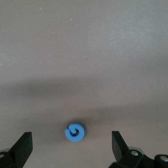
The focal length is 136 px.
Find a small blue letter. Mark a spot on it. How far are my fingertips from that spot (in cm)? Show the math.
Where the fingertips would meet: at (71, 133), depth ≈ 16.4 cm
Small blue letter: at (74, 131), depth ≈ 22.6 cm
Ahead = object depth − fingertip depth = 22.6 − 16.4 = 6.2 cm
Right of the fingertips ≈ 0.0 cm
Down from the fingertips ≈ 1.9 cm
Straight-line distance = √(ahead² + right² + down²) = √(6.2² + 0.0² + 1.9²) = 6.5 cm
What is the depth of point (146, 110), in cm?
22.5
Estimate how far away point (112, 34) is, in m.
0.21
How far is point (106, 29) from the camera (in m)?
0.21
